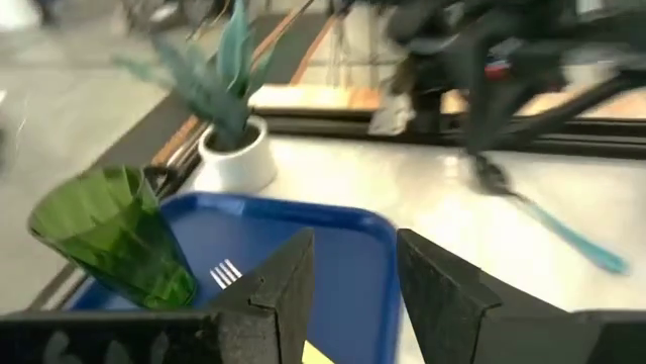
To center the fork at pixel (225,273) on the gripper's axis, what sideways and vertical motion is required? Answer in a sentence. The in-plane displacement between the gripper axis and the fork at pixel (225,273) amounts to 0.127 metres left and 0.170 metres down.
Where's the potted plant relative to you, gripper frame, all three ways? Answer in a sentence. The TCP reaches the potted plant after a tool-frame translation of 0.145 metres left, 0.035 metres up and 0.318 metres forward.
how much left or right till im lined up with the tray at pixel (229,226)
Answer in a sentence. The left/right displacement of the tray relative to the tool tip is 0.138 metres left.
Tell me the distance from the viewpoint to the fork at pixel (225,273). Answer in a sentence. The depth of the fork at pixel (225,273) is 0.378 metres.
